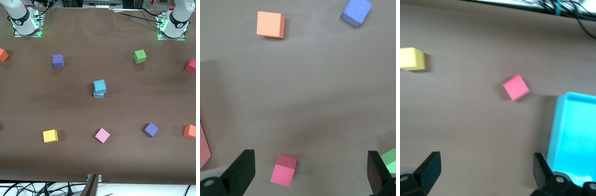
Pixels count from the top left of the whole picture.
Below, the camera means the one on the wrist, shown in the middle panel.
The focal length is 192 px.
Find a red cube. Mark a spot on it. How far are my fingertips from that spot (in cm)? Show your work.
Where the fingertips would meet: pixel (311, 154), depth ≈ 16.4 cm
Red cube: pixel (284, 170), depth ≈ 55.4 cm
Forward = object depth - fingertip depth = 55.4 - 16.4 = 39.0 cm
Right of the fingertips ≈ -10.6 cm
Down from the fingertips ≈ 19.4 cm
Straight-line distance = √(forward² + right² + down²) = √(39.0² + (-10.6)² + 19.4²) = 44.8 cm
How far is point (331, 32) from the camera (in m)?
0.563
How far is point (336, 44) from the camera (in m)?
0.569
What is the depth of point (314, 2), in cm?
54.9
